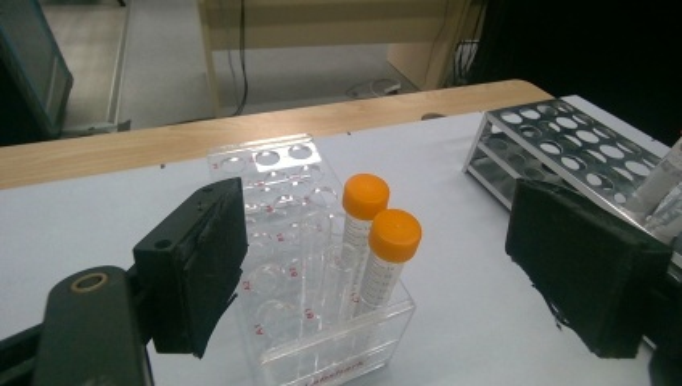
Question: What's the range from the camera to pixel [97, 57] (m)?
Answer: Depth: 2.011m.

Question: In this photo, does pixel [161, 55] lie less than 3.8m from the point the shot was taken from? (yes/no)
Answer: yes

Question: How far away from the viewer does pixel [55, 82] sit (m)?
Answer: Close to 1.418m.

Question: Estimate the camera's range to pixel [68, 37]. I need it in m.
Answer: Looks like 2.168m.

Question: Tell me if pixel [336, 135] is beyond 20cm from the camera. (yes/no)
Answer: yes

